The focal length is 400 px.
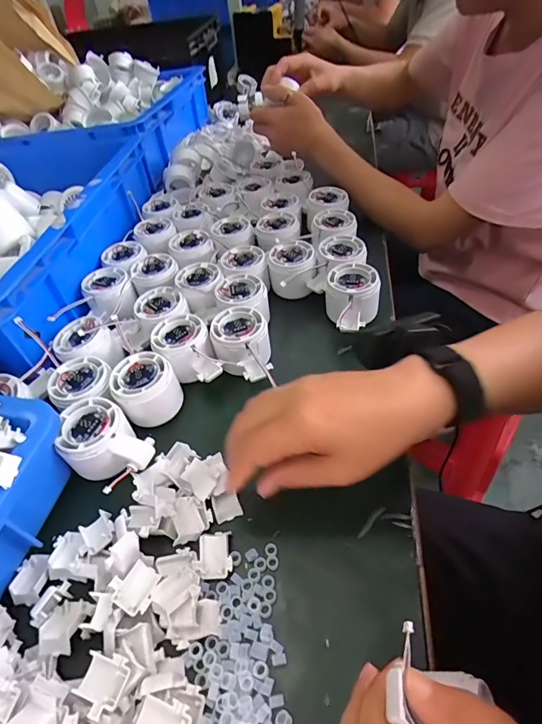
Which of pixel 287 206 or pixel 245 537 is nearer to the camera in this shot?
pixel 245 537

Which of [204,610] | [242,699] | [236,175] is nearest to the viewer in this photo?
[242,699]

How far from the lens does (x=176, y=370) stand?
40.5 centimetres

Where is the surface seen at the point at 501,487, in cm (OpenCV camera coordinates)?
(66.9, 36.4, 116.1)

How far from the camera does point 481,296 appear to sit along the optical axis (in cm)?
71.0

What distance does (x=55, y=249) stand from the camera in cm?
43.1

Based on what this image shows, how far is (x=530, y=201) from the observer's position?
0.488 m

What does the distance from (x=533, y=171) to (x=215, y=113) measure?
770mm

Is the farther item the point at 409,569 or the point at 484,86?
the point at 484,86

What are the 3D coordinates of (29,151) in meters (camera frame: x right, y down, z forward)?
(-0.407, -0.355, 0.674)

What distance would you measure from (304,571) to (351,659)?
59mm

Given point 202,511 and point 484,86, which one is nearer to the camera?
point 202,511

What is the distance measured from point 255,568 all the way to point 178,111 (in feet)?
3.018

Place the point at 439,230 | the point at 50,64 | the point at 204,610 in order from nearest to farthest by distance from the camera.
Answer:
1. the point at 204,610
2. the point at 439,230
3. the point at 50,64

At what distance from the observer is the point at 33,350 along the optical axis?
0.400 m

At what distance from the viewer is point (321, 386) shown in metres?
0.268

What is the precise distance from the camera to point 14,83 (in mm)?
724

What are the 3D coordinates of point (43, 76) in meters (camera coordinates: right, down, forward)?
(-0.444, -0.557, 0.782)

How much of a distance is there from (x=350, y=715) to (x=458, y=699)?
0.049 m

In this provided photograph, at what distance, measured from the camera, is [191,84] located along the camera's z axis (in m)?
0.843

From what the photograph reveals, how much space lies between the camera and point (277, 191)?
610mm

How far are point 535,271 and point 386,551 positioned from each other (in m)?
0.562

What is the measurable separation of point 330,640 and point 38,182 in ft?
2.681
